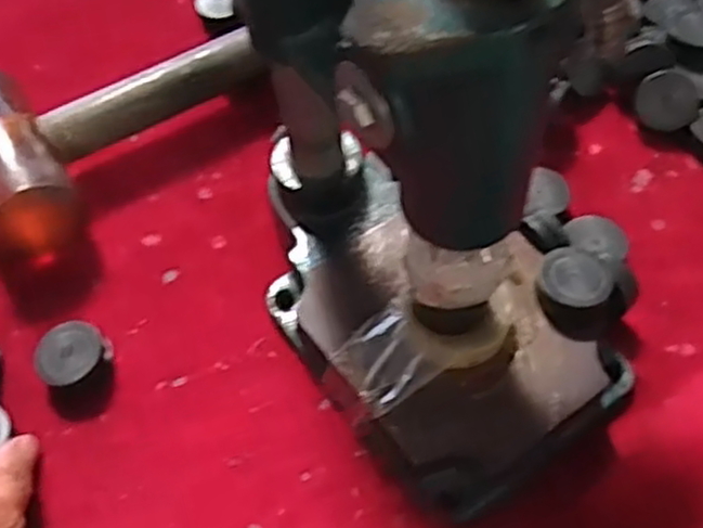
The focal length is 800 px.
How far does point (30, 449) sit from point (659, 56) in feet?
1.288

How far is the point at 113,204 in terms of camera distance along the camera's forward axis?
1.480 feet

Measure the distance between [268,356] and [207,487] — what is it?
69mm

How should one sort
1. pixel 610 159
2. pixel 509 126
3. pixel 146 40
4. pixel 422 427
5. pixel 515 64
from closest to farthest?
pixel 515 64 → pixel 509 126 → pixel 422 427 → pixel 610 159 → pixel 146 40

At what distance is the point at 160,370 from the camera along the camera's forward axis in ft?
1.297

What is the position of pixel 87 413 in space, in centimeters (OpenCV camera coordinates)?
(-12.7, 7.2, 38.3)

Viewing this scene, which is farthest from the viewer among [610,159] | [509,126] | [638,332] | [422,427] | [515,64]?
[610,159]

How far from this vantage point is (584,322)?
367 mm

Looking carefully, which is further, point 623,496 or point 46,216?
point 46,216

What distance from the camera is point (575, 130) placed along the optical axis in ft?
1.500

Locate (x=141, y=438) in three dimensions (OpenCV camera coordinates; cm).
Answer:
(-9.9, 8.2, 37.8)

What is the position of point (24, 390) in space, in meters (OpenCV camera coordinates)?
(-0.159, 0.062, 0.388)

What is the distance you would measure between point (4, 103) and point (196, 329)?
0.163m

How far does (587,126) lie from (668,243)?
0.283 feet

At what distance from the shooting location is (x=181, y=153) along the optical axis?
1.553 feet

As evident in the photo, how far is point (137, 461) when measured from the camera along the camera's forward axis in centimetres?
37.2

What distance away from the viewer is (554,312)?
367mm

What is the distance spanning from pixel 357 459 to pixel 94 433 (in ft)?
0.411

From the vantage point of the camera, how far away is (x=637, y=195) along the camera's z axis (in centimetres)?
44.0

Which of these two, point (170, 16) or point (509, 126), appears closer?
point (509, 126)

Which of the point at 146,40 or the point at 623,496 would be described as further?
the point at 146,40

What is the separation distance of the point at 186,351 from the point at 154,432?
4.3 centimetres

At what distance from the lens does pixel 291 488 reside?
361 millimetres
